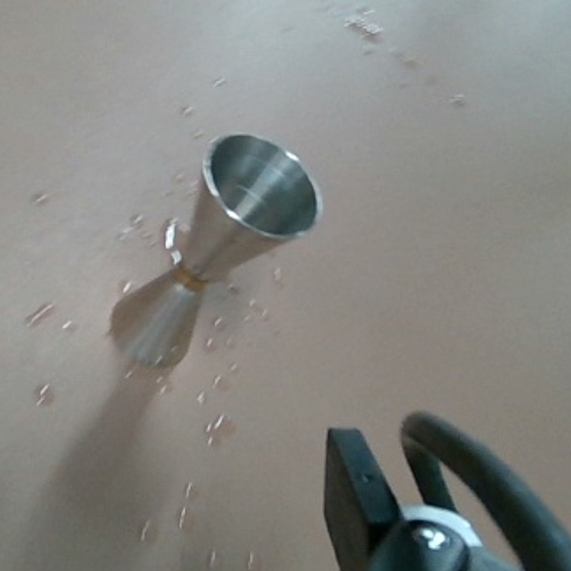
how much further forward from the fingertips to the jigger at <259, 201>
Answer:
roughly 11.7 centimeters
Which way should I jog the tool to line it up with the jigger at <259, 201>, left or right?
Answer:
right
